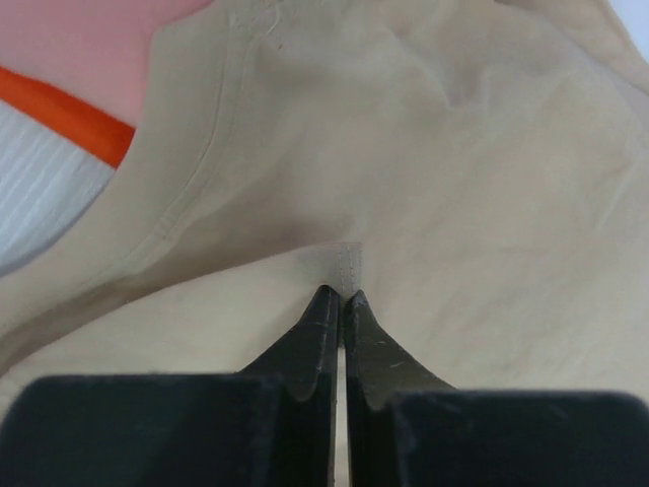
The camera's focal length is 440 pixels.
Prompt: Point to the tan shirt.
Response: (472, 172)

